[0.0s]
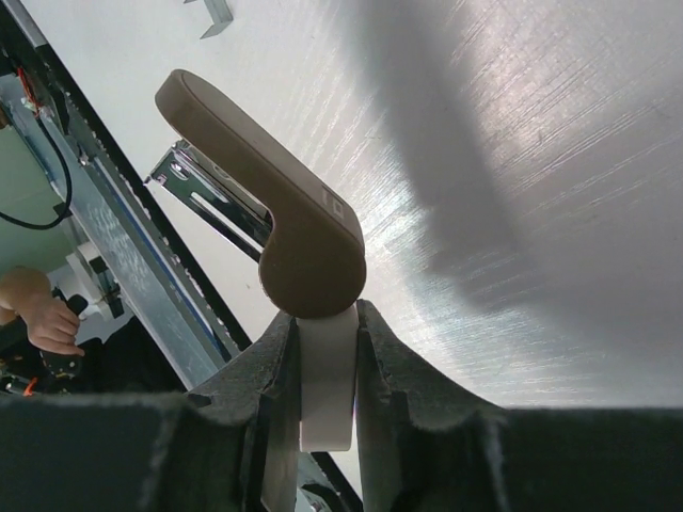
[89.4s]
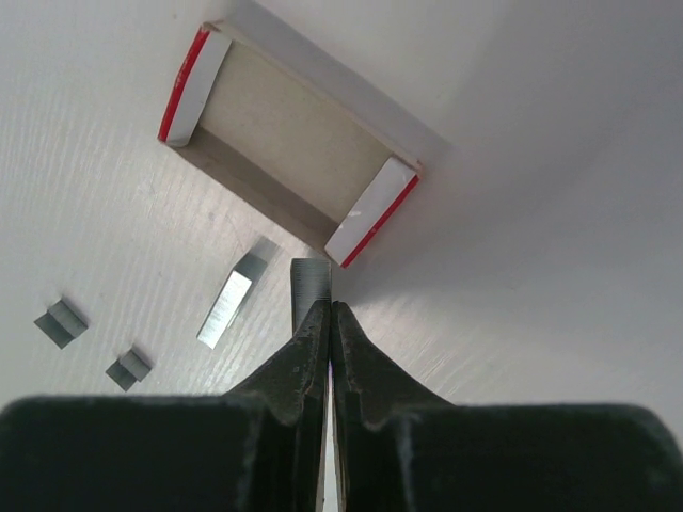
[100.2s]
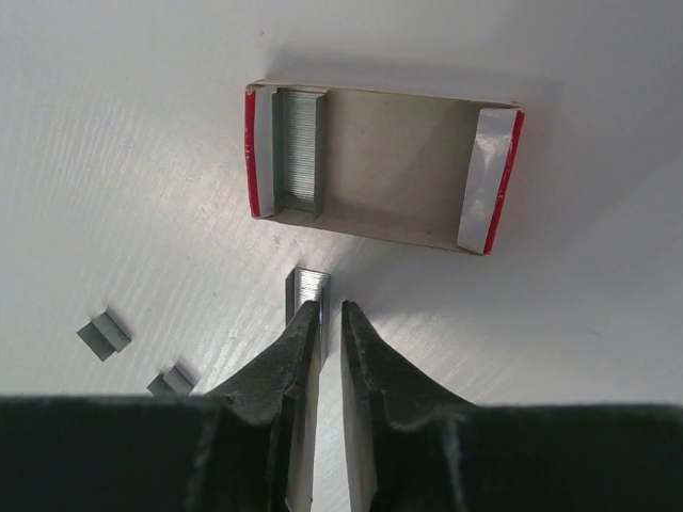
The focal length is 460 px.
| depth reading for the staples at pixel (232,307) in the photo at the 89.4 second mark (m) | 0.153 |
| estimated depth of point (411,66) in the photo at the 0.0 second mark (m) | 0.106 |
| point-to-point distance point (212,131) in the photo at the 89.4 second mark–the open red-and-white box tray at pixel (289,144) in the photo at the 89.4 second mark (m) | 0.024 |
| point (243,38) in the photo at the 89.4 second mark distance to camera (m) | 0.122 |
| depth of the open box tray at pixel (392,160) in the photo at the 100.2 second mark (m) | 0.124 |
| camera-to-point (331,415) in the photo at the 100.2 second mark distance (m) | 0.177 |
